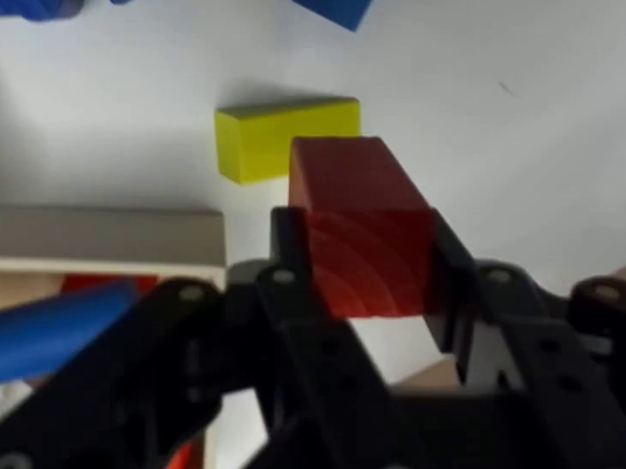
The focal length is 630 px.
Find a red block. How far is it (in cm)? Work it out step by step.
Location: (357, 196)
Opposite edges: (306, 228), (432, 225)
Size in the image = sqrt((432 - 306)^2 + (228 - 225)^2) = 126 px
True size: about 3.0 cm
Distance = focal length * true size / size in the image = 630 * 3.0 / 126 = 15.0 cm
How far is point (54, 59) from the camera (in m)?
0.266
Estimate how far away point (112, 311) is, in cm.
20.2
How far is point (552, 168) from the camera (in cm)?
28.4
